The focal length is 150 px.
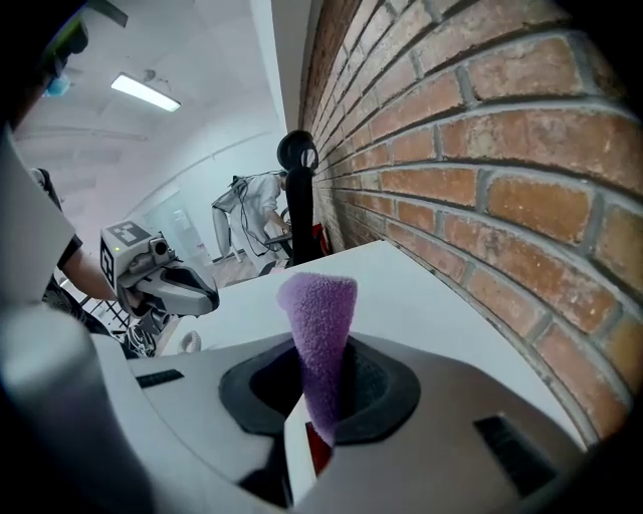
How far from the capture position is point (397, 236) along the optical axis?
1.109 feet

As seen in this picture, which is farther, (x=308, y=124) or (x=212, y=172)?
(x=212, y=172)

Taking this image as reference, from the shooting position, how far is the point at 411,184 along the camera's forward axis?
0.765 feet

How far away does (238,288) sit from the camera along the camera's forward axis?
0.382m

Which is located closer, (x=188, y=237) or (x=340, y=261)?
(x=340, y=261)

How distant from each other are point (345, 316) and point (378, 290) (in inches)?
7.85

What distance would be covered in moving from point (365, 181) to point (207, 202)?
11.490 ft

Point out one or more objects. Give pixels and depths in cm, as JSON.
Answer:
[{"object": "cloth", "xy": [319, 321], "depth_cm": 7.3}]

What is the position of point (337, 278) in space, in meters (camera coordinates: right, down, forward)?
(0.008, 0.013, 0.083)

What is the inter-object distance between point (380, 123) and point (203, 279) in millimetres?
410

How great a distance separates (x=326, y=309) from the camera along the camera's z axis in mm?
75

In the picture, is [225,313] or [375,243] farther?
[375,243]

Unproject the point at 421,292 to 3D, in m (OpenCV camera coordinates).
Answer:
(0.162, 0.061, 0.219)

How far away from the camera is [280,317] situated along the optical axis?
256mm

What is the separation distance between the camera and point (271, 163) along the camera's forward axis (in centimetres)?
261.5

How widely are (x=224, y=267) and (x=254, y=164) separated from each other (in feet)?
7.123

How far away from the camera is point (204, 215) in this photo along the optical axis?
2739mm

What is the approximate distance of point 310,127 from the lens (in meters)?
0.829
